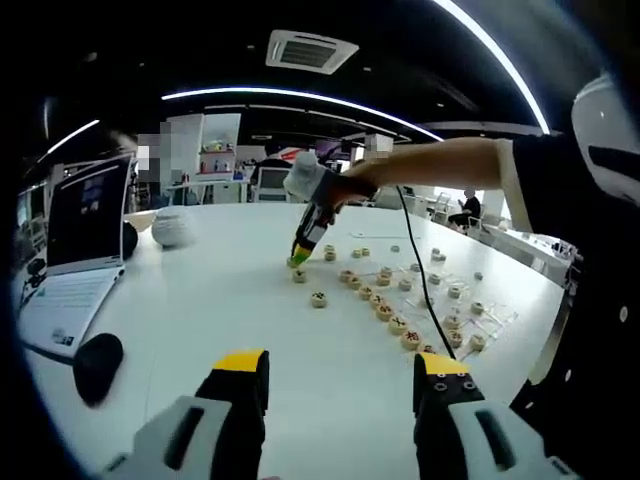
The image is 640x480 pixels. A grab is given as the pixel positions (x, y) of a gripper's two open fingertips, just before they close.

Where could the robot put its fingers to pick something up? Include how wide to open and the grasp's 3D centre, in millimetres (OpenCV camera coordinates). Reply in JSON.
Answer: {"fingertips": [[463, 335], [488, 351]], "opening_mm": 49, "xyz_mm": [204, 123, 237]}

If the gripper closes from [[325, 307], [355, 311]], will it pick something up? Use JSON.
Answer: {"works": false, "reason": "misses"}

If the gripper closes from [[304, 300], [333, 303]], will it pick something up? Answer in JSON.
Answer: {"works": true}

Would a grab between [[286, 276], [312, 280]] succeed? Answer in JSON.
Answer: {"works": true}

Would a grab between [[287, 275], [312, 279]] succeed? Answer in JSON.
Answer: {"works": true}

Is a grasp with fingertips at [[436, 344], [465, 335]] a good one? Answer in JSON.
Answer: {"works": true}

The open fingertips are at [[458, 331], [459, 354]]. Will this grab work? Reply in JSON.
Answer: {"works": true}

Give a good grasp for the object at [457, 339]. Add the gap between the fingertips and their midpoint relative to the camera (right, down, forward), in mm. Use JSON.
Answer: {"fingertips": [[439, 333], [466, 348]], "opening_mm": 47, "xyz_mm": [164, 115, 245]}

